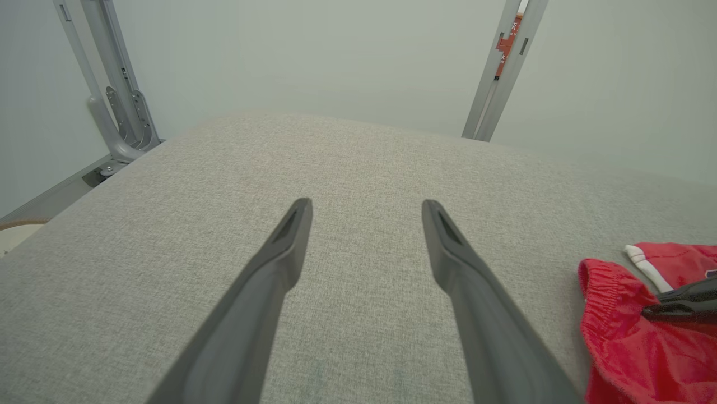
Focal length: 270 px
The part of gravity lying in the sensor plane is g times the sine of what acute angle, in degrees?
47 degrees
